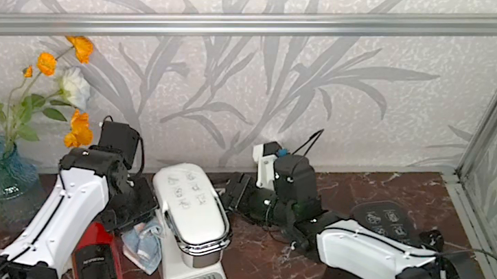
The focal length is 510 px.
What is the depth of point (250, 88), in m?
1.107
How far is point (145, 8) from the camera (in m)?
0.959
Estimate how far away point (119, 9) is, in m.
0.961
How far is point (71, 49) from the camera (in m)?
1.007
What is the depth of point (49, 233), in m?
0.594
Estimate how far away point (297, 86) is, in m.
1.101
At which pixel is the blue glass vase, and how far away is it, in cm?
(1, 179), 105.1 cm
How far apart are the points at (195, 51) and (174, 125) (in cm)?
20.0
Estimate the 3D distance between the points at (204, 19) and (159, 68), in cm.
14.8
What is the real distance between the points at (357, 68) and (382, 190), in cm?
30.2
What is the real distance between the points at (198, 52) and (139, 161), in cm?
33.7
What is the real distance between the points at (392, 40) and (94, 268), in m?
0.737
